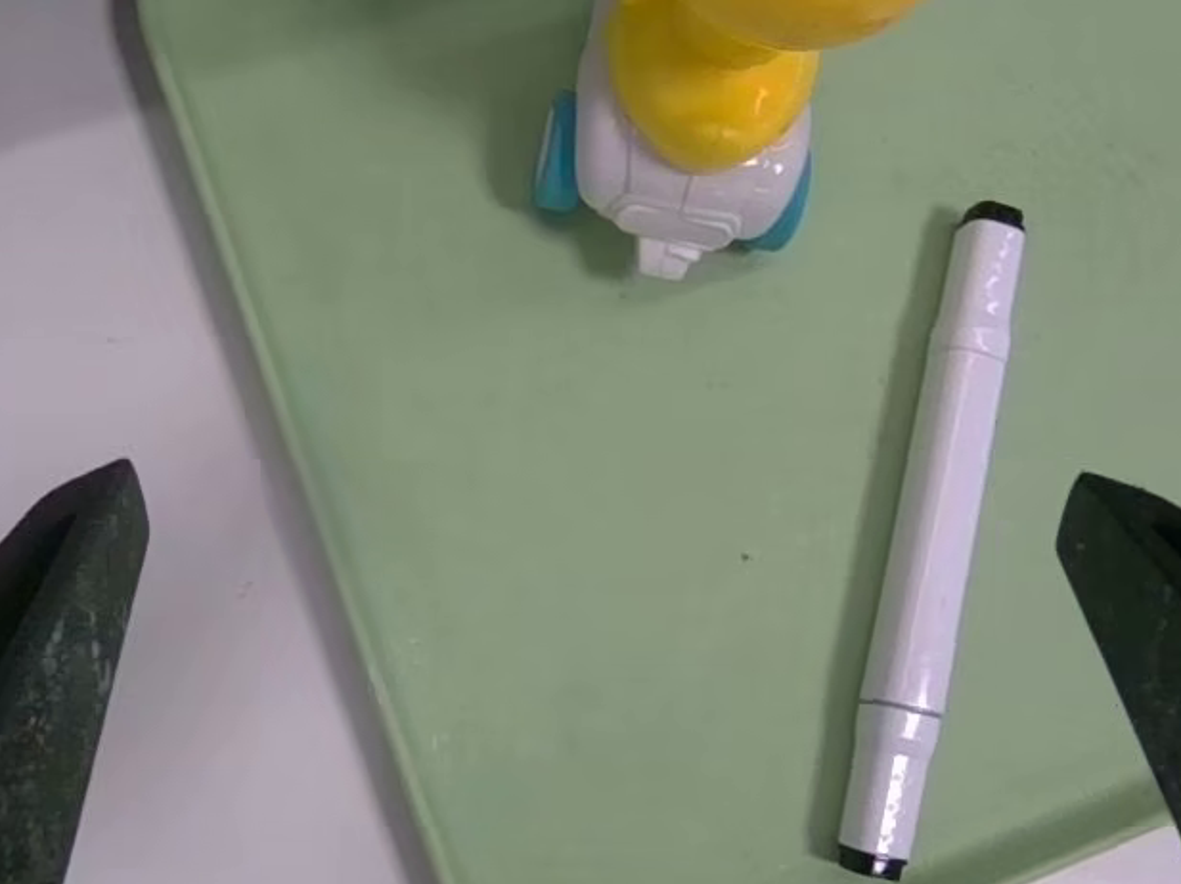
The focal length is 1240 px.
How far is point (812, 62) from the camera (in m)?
0.24
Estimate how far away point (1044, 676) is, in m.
0.28
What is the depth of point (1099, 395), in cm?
29.2
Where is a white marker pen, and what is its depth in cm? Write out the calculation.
Pixel: (940, 536)
Edge pixels: (868, 873), (1001, 207)
Size in the image = √((1001 − 868)² + (873 − 207)²) = 679 px
Actual size ≈ 15.2 cm
Depth = focal length × actual size / size in the image = 1240 × 15.2 / 679 = 27.8 cm
